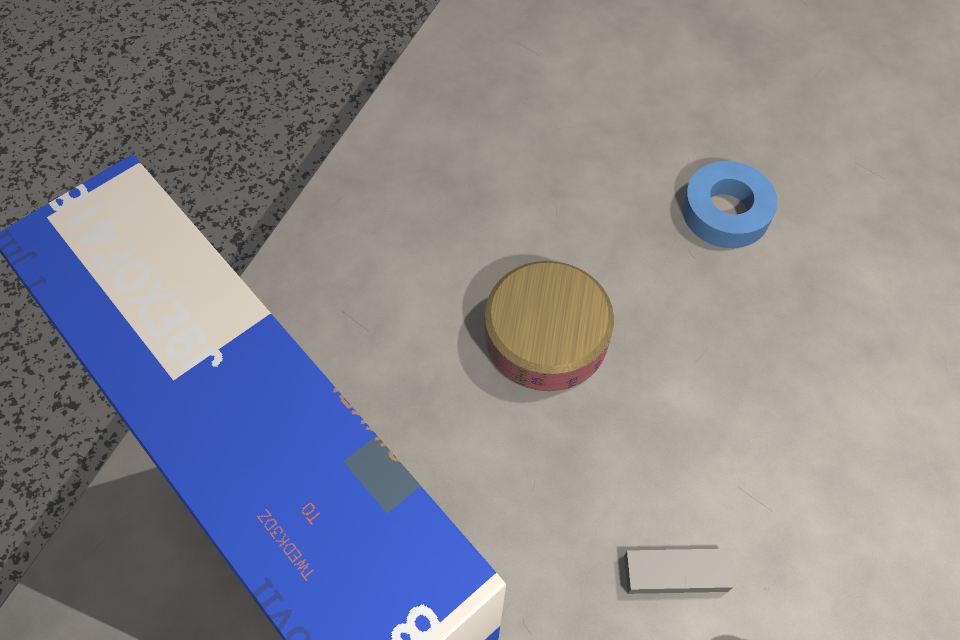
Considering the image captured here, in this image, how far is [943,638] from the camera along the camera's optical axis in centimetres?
52.1

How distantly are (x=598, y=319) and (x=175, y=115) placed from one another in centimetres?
135.7

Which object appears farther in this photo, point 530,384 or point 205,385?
point 530,384

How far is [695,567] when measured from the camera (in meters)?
0.528

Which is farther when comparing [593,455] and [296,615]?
[593,455]

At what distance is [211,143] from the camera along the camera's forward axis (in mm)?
1671

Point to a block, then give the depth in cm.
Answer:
(678,571), 52.7 cm

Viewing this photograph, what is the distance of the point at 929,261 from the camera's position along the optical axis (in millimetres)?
646

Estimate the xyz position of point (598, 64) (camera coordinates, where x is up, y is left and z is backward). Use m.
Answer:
(0.211, -0.098, -0.737)

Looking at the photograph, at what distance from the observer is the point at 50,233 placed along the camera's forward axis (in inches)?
12.46

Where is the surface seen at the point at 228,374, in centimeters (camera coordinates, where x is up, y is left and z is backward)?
(-1.8, 8.2, -29.0)

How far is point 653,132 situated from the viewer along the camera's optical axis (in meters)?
0.703

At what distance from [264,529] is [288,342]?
0.063 meters

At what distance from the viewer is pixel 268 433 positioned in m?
0.281

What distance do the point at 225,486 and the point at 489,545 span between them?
299 mm

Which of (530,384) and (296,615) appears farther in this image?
(530,384)

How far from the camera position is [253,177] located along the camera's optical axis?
5.358 ft

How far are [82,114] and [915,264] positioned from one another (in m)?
1.547
